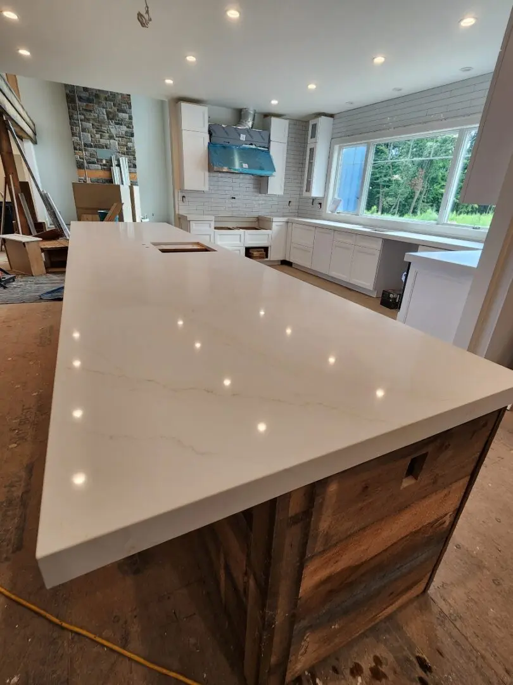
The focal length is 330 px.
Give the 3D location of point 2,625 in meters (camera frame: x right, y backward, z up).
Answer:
(-0.82, -1.07, -0.91)

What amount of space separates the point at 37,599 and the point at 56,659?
222 millimetres

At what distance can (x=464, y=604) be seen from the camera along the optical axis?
121cm

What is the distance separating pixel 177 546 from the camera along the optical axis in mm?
1354

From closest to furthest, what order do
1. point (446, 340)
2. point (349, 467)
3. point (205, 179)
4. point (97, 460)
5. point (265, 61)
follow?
1. point (97, 460)
2. point (349, 467)
3. point (446, 340)
4. point (265, 61)
5. point (205, 179)

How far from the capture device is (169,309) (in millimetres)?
996

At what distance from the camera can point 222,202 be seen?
247 inches

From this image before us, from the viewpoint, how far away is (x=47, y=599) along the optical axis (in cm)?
116

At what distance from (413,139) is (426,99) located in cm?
45

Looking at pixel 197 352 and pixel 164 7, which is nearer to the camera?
pixel 197 352

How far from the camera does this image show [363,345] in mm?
838

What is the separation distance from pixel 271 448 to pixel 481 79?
513cm

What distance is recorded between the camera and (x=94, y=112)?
23.4 ft

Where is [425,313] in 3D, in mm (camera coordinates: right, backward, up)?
(1382, -2727, 240)

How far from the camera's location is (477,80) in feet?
12.3

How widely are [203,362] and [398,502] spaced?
1.91ft

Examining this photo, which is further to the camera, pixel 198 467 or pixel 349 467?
pixel 349 467

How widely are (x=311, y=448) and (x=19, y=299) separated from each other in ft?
14.3

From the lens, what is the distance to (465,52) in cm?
321

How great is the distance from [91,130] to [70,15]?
198 inches

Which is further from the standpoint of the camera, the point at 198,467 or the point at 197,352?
the point at 197,352

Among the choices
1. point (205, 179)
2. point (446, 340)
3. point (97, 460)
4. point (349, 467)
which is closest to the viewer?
point (97, 460)

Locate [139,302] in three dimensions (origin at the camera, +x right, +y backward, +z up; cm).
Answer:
(-37, -104, 13)
